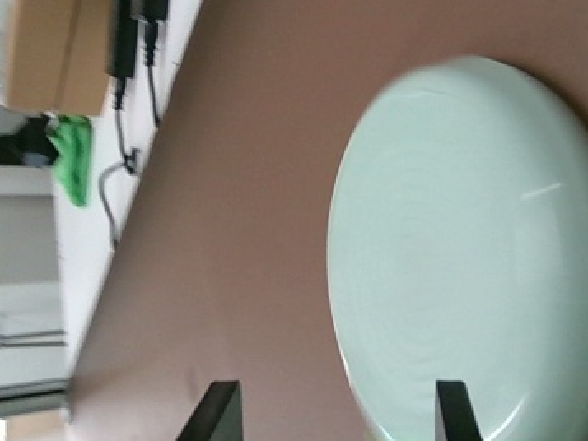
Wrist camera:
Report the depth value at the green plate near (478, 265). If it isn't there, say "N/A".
approx. 232 mm

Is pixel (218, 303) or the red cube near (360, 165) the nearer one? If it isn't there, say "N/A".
N/A

